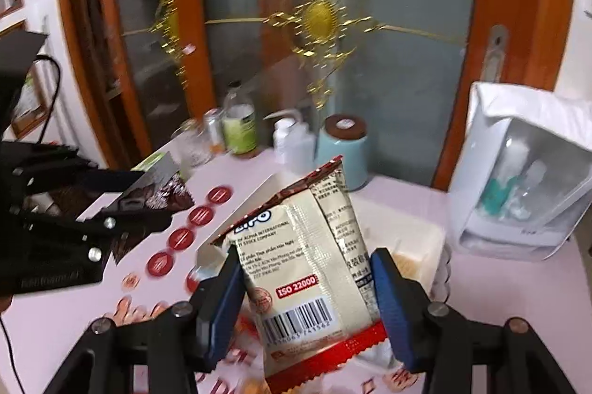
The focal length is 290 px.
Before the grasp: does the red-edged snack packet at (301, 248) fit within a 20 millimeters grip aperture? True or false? false
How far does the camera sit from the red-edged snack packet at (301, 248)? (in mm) 106 millimeters
